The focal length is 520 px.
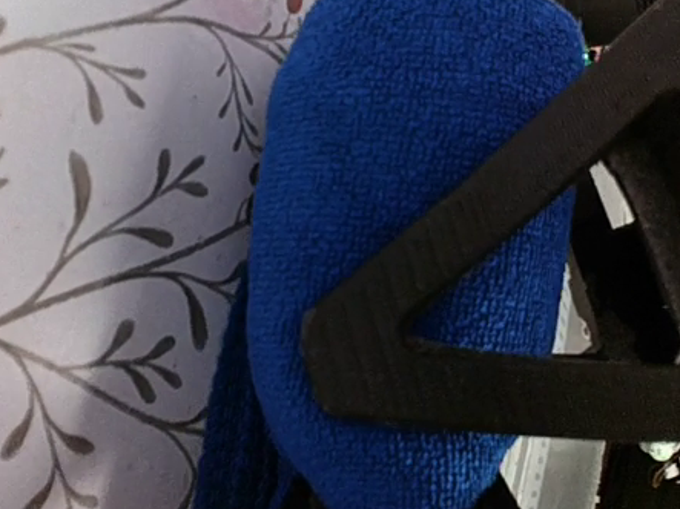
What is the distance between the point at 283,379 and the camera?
0.259 feet

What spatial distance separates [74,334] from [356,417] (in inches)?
1.79

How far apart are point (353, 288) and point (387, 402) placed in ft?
0.052

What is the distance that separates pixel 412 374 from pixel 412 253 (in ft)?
0.052

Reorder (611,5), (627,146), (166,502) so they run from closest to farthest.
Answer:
1. (627,146)
2. (166,502)
3. (611,5)

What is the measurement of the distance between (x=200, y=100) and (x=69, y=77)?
2.8cm

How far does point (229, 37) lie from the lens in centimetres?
9.9

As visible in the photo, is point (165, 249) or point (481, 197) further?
point (165, 249)

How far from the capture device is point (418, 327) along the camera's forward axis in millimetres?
72

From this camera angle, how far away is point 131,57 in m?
0.081

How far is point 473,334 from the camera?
7.1 cm

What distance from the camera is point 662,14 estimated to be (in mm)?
52

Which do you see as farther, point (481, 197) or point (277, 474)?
point (277, 474)

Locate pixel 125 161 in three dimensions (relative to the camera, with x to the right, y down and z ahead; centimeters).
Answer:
(-3.6, -1.5, 8.2)

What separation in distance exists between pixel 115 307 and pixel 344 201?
1.66 inches

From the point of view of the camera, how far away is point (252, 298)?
0.277 feet

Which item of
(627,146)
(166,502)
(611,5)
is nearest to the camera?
(627,146)

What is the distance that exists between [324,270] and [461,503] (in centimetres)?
4.0

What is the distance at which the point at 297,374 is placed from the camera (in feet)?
0.255

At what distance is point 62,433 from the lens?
0.073 metres

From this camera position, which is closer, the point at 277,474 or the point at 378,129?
the point at 378,129

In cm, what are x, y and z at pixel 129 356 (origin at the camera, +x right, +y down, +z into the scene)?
(-3.6, 1.8, 8.4)

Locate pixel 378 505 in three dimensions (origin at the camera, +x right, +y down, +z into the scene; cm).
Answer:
(0.5, 3.6, 7.0)
